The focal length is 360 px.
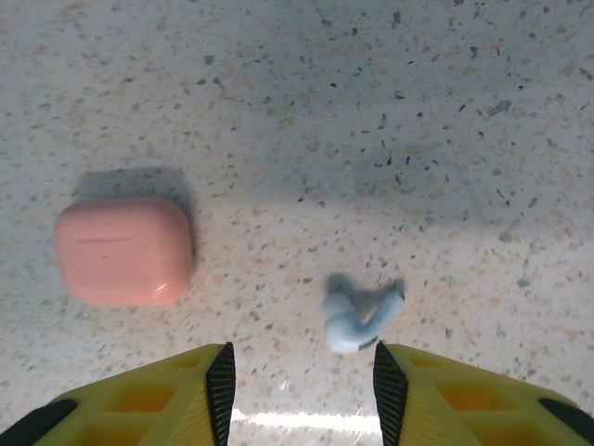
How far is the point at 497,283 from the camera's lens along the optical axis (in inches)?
5.07

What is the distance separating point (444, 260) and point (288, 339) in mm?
70

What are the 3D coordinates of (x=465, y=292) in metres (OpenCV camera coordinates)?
(0.061, 0.024, 0.132)

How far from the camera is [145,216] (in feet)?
0.451

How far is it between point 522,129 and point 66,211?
0.177 m

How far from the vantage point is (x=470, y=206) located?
0.419 feet

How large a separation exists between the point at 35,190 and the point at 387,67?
0.551ft

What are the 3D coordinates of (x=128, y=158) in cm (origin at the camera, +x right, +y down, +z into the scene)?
(-7.4, -3.0, 15.8)

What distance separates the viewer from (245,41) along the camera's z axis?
0.457 feet

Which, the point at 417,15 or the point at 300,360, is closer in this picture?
the point at 417,15

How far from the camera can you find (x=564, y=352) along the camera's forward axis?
0.415ft

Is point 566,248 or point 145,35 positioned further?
point 145,35

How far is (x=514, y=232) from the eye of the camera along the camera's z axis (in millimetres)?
125

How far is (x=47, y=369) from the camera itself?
0.185m

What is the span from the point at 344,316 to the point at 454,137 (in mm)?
77

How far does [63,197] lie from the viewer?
169mm

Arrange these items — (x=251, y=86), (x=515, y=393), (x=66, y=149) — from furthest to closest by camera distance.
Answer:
(x=66, y=149) → (x=251, y=86) → (x=515, y=393)

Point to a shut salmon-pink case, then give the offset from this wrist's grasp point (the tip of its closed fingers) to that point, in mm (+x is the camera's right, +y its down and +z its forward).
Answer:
[123,251], offset (-69, -25, 48)
